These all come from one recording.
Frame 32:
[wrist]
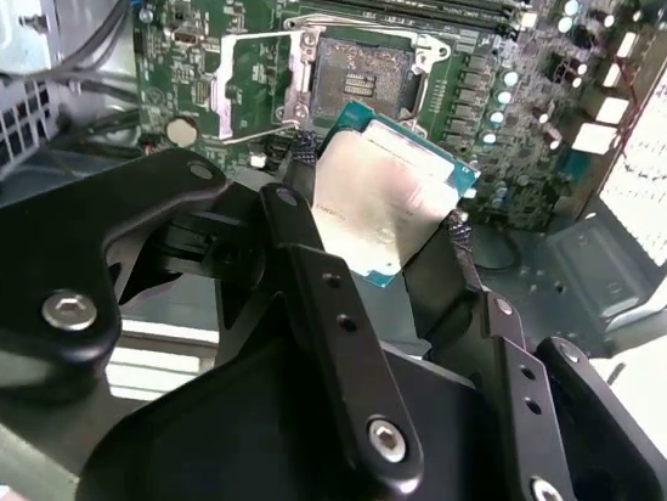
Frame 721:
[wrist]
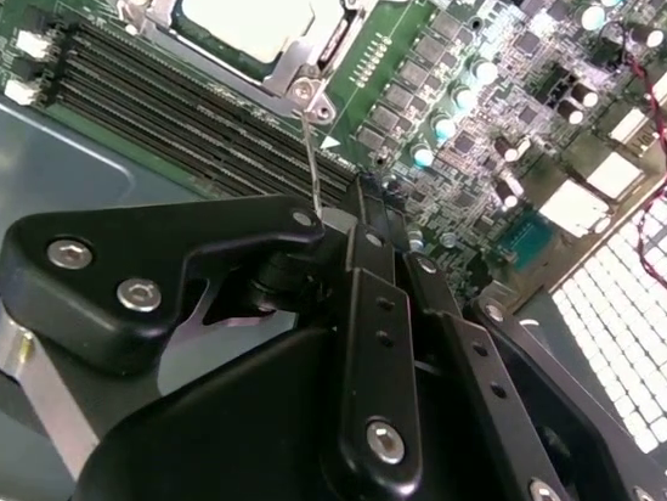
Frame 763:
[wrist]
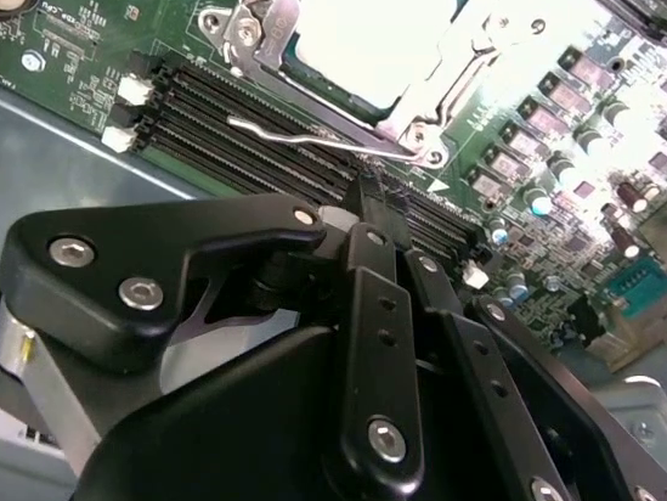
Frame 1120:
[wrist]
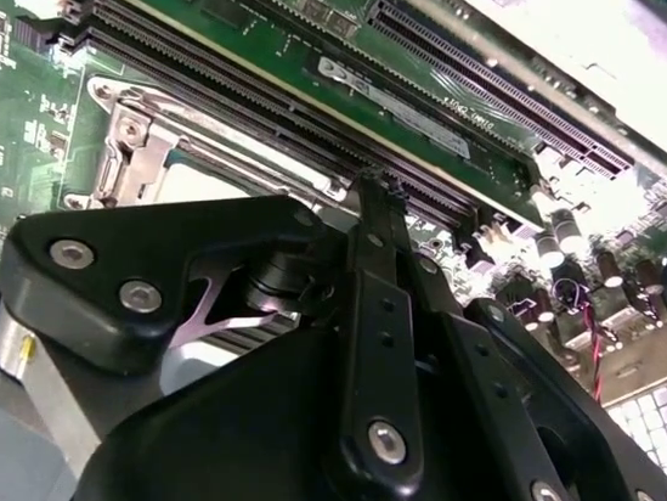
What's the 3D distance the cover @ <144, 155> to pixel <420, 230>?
100 mm

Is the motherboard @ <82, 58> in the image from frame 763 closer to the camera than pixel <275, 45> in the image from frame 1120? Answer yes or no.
No

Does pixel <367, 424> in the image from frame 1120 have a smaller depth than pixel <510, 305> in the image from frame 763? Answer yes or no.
Yes

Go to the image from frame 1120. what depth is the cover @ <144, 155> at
157 mm

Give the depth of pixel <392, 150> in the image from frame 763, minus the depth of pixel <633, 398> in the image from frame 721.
35 mm

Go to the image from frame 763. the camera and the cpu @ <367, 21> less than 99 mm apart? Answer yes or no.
No

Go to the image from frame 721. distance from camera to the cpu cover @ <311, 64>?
187 mm

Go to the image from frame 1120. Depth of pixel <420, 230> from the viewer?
179 mm

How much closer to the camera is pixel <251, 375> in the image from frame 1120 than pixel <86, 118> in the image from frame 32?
271 mm

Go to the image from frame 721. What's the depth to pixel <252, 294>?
108 mm

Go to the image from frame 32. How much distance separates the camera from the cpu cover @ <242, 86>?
309 mm

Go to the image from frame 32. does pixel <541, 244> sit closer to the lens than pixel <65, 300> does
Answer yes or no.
No

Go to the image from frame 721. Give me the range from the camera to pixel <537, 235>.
217 mm

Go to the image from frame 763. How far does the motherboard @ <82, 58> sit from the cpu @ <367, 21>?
103 mm

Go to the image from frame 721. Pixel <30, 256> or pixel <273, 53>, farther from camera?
Pixel <273, 53>

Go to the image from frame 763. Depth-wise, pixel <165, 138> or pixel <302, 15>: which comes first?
Pixel <302, 15>

